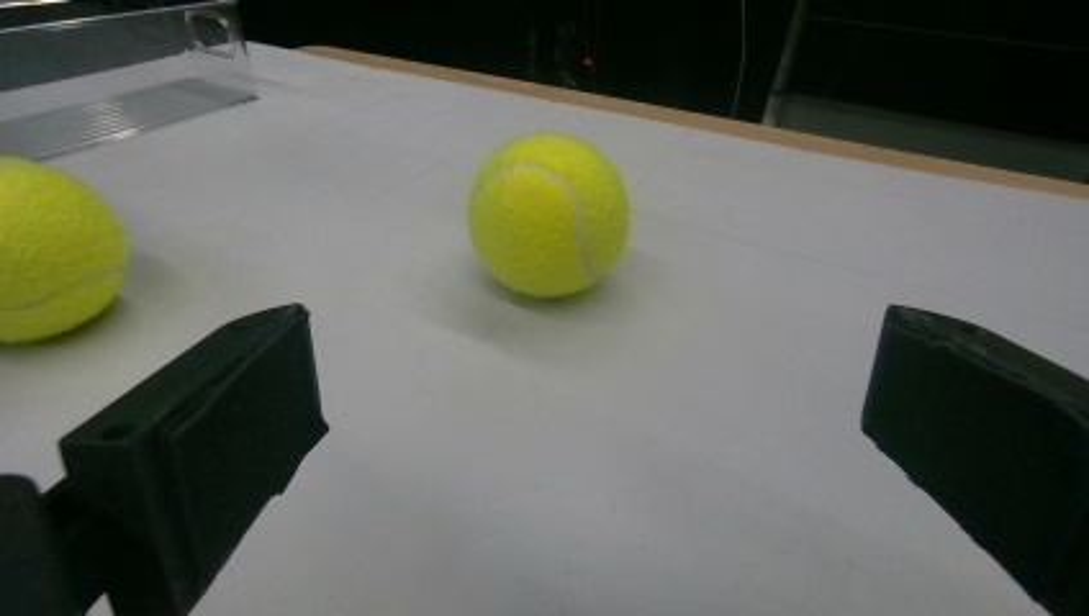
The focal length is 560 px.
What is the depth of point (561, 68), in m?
1.871
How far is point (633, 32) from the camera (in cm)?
165.4
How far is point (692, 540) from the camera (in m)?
0.154
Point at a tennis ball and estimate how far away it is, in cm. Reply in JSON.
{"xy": [550, 209], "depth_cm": 20.1}
